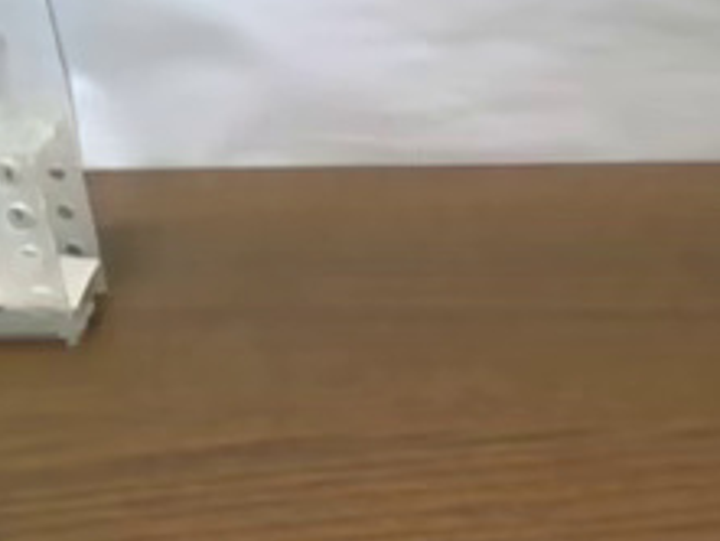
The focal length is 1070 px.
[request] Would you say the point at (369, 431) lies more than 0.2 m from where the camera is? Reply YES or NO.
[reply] YES
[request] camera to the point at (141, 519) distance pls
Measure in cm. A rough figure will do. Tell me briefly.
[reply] From the viewpoint of this photo, the point at (141, 519) is 37 cm away.
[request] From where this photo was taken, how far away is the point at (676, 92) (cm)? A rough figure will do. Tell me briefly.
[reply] The camera sees the point at (676, 92) at a depth of 60 cm.
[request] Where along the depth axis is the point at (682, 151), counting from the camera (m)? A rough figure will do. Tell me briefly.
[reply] The z-distance from the camera to the point at (682, 151) is 0.62 m.
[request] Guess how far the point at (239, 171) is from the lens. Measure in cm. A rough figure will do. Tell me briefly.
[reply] In camera coordinates, the point at (239, 171) has a depth of 64 cm.
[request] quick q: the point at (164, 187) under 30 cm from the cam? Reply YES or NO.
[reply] NO
